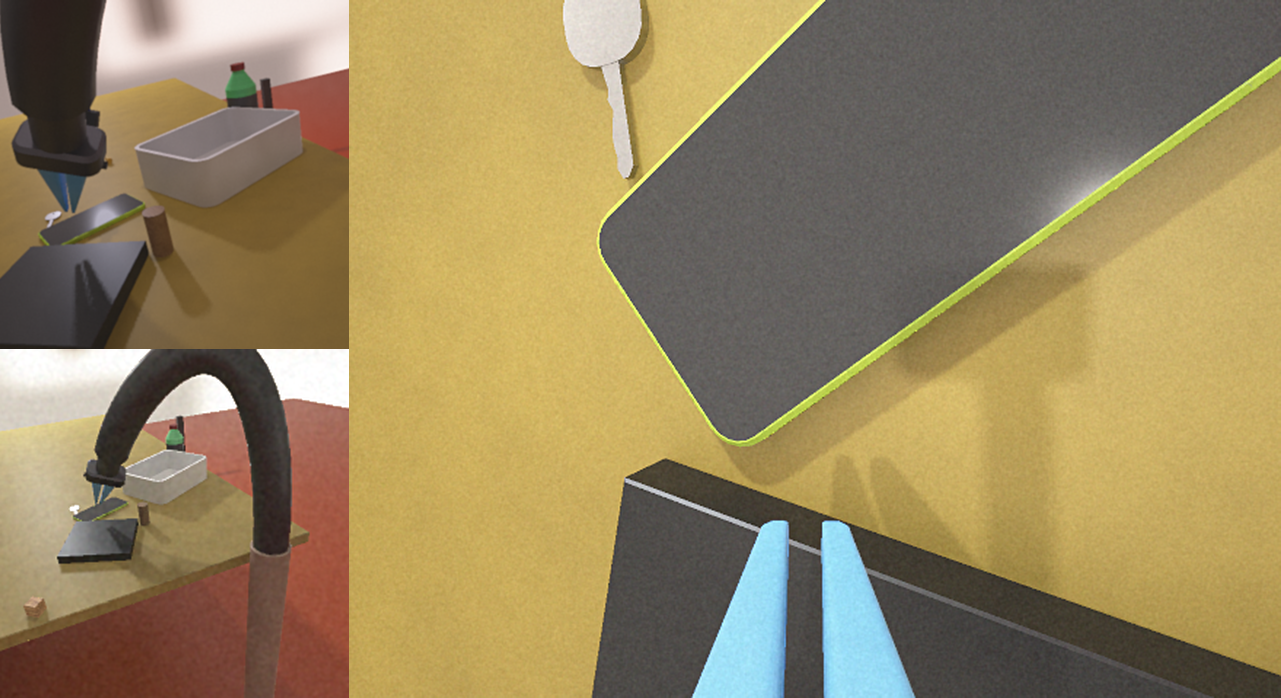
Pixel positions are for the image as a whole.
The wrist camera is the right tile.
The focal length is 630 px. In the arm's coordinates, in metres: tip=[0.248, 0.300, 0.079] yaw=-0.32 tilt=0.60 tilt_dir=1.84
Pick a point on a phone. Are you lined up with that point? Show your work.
Phone: pixel (903, 176)
Where the gripper would land if it went straight down: (887, 447)
Gap right in the image ≈ 0.004 m
Gap up in the image ≈ 0.067 m
Image right, in the arm's axes = (cos(yaw), sin(yaw)) = (cos(-0.32), sin(-0.32)) = (0.949, -0.315)
Image up, in the arm's axes = (-sin(yaw), cos(yaw)) = (0.315, 0.949)
Move = gap right × image right + gap up × image up = 0.004 × (0.949, -0.315) + 0.067 × (0.315, 0.949) = (0.025, 0.062) m
Goal = tip + move = (0.248, 0.300) + (0.025, 0.062) = (0.273, 0.362) m
Length of the move = √(0.025² + 0.062²) = 0.067 m
Lined up (within 0.02 m)? 0.067 ≥ 0.02, so no
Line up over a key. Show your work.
Key: pixel (607, 51)
Where the gripper would land if it went straight down: (887, 447)
Gap right in the image ≈ -0.080 m
Gap up in the image ≈ 0.106 m
Image right, in the arm's axes = (cos(yaw), sin(yaw)) = (cos(-0.32), sin(-0.32)) = (0.949, -0.315)
Image up, in the arm's axes = (-sin(yaw), cos(yaw)) = (0.315, 0.949)
Move = gap right × image right + gap up × image up = -0.080 × (0.949, -0.315) + 0.106 × (0.315, 0.949) = (-0.043, 0.126) m
Goal = tip + move = (0.248, 0.300) + (-0.043, 0.126) = (0.205, 0.426) m
Length of the move = √((-0.043)² + 0.126²) = 0.133 m
Lined up already (within 0.02 m)? 0.133 ≥ 0.02, so no
